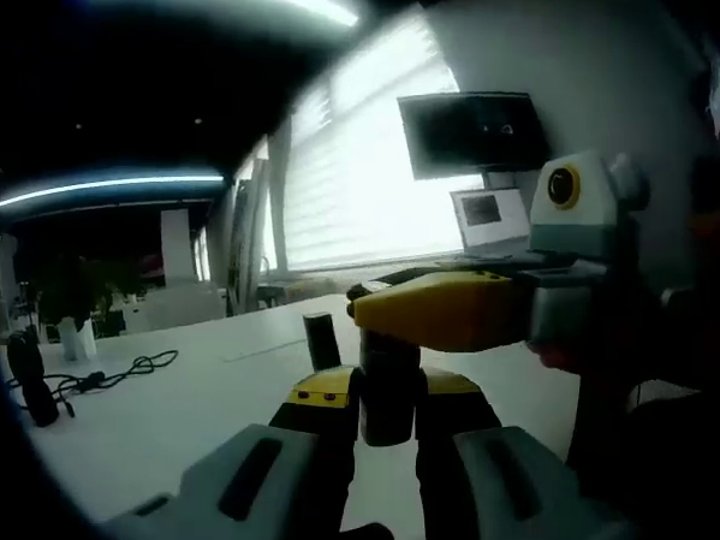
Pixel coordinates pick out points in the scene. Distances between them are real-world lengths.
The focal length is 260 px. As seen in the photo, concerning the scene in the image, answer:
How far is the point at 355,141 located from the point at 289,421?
1807 millimetres

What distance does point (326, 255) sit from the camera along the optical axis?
1.975 meters

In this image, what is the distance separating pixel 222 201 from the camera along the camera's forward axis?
12.799ft

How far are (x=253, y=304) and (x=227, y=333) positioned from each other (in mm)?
1493

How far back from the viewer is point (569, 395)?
0.587 ft

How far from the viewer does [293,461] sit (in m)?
0.052

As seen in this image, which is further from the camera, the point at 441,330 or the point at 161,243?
the point at 161,243

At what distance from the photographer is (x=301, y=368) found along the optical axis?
427mm

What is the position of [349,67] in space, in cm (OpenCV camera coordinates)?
(-11.8, -159.9, 155.8)

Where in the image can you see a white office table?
(164, 413)

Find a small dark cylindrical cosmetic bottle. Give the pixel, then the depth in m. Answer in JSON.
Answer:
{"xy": [390, 395], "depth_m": 0.101}

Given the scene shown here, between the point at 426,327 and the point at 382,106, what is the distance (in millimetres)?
1709

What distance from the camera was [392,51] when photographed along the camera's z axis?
126.1 cm

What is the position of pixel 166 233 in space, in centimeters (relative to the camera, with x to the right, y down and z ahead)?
(-394.9, -66.1, 402.5)

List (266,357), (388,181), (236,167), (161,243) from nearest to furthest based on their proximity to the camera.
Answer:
(266,357) < (388,181) < (236,167) < (161,243)

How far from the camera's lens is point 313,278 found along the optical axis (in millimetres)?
2081

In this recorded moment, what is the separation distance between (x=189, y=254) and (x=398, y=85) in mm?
4981

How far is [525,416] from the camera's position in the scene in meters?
0.181

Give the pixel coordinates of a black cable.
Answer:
(111, 381)

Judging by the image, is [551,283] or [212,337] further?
[212,337]
